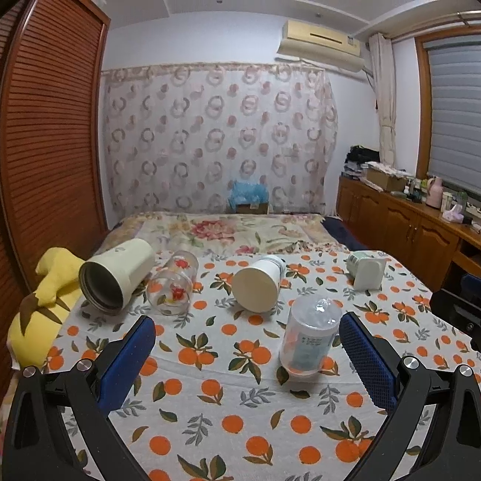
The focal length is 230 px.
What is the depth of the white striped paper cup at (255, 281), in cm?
32.6
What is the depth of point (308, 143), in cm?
201.5
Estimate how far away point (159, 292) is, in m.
0.356
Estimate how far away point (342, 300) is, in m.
0.357
